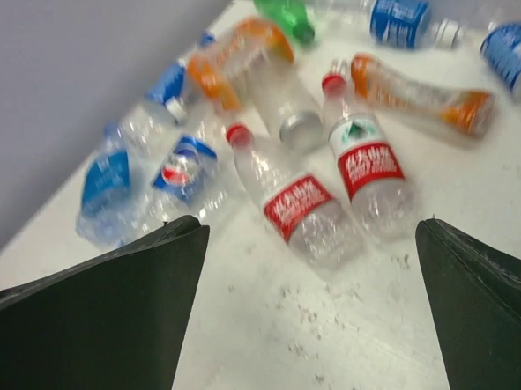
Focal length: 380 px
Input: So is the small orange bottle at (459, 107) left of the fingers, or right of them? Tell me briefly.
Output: Right, judging by the image.
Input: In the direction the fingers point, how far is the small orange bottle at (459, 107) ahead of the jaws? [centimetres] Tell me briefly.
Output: 23.4 cm in the pointing direction.
